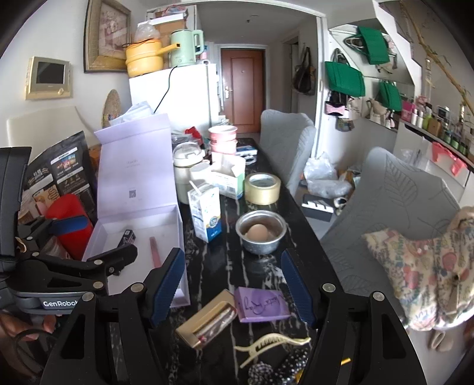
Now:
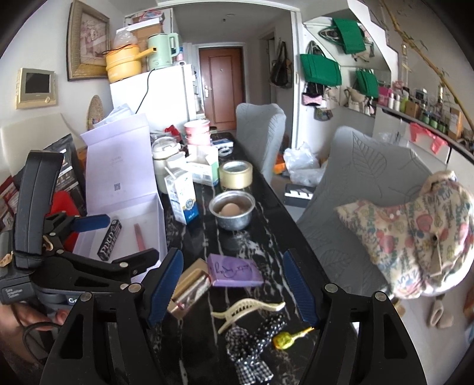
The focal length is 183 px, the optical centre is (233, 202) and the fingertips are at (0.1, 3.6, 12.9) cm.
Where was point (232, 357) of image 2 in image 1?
out of view
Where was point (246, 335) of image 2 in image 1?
[270, 371]
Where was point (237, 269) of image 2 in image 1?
[266, 303]
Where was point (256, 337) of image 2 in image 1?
[282, 375]
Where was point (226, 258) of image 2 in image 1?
[254, 291]
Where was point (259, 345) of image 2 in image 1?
[284, 382]
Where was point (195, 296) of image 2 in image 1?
[218, 329]
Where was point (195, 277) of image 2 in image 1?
[219, 310]
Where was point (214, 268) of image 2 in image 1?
[243, 304]
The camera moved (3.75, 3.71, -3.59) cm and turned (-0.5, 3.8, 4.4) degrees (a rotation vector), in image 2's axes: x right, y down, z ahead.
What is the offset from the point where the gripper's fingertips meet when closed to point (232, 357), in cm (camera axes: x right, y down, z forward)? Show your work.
Same point in image 1: out of view, so can't triangulate
Depth ≈ 17.7 cm
Right of the camera ≈ -0.1 cm
Down from the camera ≈ 20.6 cm
From the fingertips = (right, down, depth) − fingertips = (-0.1, 20.6, 17.7) − (0.1, 3.6, 12.9) = (-0.2, 17.0, 4.8) cm
Would the fingertips close on that exact spot? no
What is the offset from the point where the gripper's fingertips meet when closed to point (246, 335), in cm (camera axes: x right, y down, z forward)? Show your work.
Same point in image 1: (270, 371)
Lens distortion: too large to triangulate
Depth ≈ 19.8 cm
Right of the camera ≈ 1.8 cm
Down from the camera ≈ 17.9 cm
From the fingertips = (right, down, depth) − fingertips = (1.8, 17.9, 19.8) − (0.1, 3.6, 12.9) = (1.7, 14.3, 6.9) cm
Would the fingertips close on that exact spot? no
